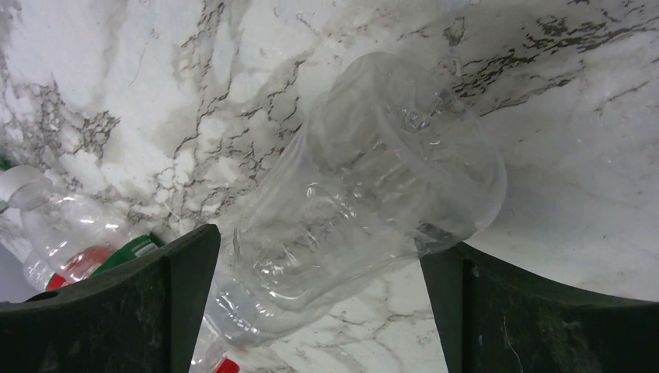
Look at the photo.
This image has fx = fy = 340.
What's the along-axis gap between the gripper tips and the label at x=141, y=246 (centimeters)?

Roughly 5.8 cm.

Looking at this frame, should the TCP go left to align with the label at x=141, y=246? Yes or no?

Yes.

